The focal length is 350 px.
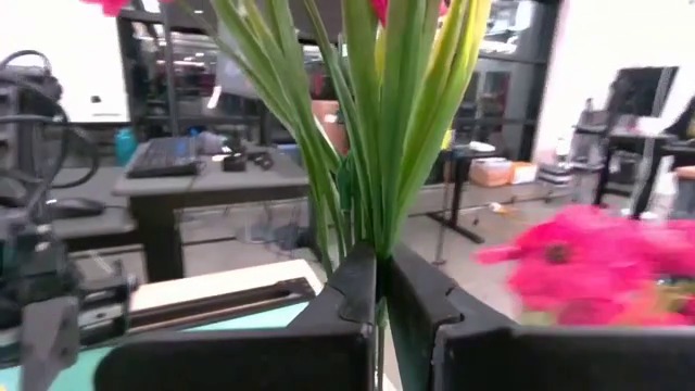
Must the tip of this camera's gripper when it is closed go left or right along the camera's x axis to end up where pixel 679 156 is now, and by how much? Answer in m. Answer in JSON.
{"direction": "right", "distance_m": 2.413}

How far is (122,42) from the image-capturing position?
2.639m

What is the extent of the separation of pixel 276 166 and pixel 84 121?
250.1cm

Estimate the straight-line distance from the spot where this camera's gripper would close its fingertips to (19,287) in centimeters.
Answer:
27.8

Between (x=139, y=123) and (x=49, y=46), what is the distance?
73.0 centimetres

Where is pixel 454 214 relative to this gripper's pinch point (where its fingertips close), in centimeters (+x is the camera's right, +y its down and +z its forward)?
(98.2, 16.9, 337.2)

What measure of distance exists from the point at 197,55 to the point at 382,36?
357.3cm

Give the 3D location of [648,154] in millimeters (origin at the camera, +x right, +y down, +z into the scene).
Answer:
(2285, -316, 2703)

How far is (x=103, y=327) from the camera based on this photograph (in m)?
0.280

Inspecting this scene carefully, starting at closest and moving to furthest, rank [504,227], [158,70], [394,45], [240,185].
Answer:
1. [394,45]
2. [240,185]
3. [158,70]
4. [504,227]

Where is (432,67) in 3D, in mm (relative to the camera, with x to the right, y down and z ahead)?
(21, -35, 95)

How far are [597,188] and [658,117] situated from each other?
3.154 feet

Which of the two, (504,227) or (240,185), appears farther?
(504,227)

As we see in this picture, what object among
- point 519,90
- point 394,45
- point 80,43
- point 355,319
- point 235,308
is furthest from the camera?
point 519,90

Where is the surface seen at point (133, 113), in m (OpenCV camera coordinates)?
(-1.762, -0.654, 2.785)

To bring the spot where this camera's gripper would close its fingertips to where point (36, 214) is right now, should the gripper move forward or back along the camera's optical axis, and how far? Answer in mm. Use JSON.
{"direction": "forward", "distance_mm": 171}

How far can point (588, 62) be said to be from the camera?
13.872 ft

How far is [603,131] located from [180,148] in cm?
322.0

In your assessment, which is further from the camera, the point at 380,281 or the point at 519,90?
the point at 519,90

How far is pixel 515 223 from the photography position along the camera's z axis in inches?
146.44

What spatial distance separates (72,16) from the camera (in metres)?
2.472

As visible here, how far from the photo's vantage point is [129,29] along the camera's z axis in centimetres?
283.4

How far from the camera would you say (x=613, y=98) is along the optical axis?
9.270ft

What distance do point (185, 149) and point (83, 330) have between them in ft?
2.714

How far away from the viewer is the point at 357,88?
0.095 m

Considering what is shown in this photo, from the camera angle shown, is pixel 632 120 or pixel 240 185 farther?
pixel 632 120

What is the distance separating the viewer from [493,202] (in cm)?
432.3
